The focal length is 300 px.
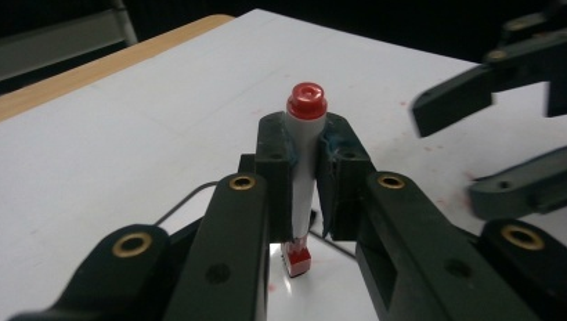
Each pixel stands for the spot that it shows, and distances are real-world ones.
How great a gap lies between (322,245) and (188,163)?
0.396ft

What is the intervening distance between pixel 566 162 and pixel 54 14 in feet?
5.673

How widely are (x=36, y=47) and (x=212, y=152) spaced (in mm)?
1545

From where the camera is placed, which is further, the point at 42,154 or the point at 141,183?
the point at 42,154

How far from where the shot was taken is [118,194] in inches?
8.33

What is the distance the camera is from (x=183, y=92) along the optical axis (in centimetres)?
30.7

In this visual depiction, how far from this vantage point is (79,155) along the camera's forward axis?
241mm

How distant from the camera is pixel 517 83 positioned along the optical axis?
0.143m

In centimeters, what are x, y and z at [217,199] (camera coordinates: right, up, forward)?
(-1.6, -0.9, 7.1)

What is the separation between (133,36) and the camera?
148.5cm

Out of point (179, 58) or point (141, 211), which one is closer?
point (141, 211)

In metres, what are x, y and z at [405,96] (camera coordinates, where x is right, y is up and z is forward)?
(0.120, 0.063, 0.293)

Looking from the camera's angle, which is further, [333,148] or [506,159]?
[506,159]

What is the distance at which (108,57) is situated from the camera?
410 millimetres

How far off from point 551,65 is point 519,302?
0.142m

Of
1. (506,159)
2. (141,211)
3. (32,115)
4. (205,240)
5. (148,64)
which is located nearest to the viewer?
(205,240)

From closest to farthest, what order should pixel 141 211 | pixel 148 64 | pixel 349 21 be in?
pixel 141 211, pixel 148 64, pixel 349 21

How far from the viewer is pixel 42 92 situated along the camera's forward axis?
1.114 ft

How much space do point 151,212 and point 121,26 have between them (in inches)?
62.79

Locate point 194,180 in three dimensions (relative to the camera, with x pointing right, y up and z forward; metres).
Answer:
(-0.065, -0.015, 0.220)

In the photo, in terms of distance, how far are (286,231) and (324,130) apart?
0.037 metres

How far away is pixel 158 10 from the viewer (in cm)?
151.8

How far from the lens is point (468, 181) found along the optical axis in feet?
0.702
